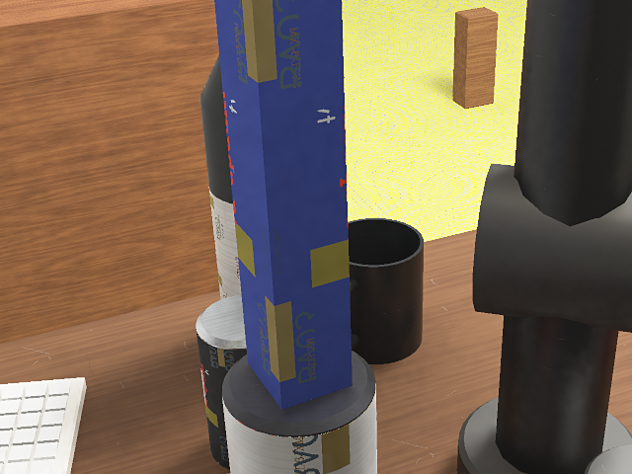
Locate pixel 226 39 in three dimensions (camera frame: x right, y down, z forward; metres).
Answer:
(-0.036, -0.078, 0.386)

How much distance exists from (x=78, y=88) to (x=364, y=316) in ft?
4.307

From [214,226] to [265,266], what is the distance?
403 millimetres

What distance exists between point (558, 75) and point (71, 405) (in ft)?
1.546

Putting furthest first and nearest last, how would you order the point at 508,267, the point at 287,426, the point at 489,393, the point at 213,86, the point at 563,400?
the point at 489,393, the point at 213,86, the point at 563,400, the point at 508,267, the point at 287,426

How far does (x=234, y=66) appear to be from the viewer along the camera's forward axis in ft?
1.263

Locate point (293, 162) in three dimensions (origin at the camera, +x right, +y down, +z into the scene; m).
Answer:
(-0.009, -0.030, 0.388)

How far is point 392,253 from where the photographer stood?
2.864 feet

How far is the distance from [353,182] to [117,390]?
88.15 inches

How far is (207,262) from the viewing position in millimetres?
2261

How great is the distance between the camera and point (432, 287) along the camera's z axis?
0.942 m

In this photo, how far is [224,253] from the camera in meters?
0.808

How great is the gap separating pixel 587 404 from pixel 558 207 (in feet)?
0.478

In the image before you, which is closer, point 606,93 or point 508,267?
point 606,93

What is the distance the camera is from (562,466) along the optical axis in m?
0.654

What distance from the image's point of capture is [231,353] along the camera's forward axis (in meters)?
0.668

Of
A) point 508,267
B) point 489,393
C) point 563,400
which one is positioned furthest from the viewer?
point 489,393

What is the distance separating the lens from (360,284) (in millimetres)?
801

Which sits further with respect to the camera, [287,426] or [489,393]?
[489,393]

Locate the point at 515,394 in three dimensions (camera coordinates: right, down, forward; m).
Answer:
(0.133, 0.105, 0.645)

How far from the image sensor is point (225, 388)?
463 millimetres

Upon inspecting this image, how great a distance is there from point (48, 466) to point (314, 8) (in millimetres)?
480

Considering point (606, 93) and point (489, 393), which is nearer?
point (606, 93)
